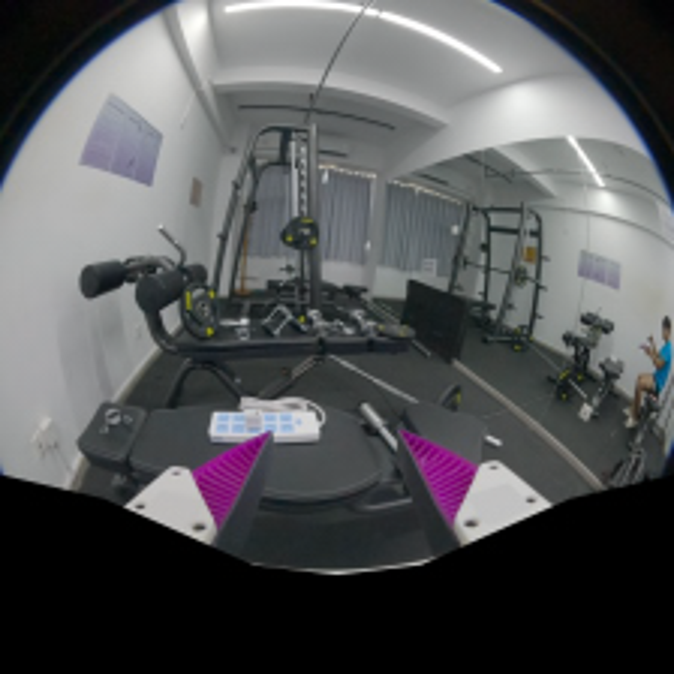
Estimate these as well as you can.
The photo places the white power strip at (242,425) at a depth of 25.5 inches.
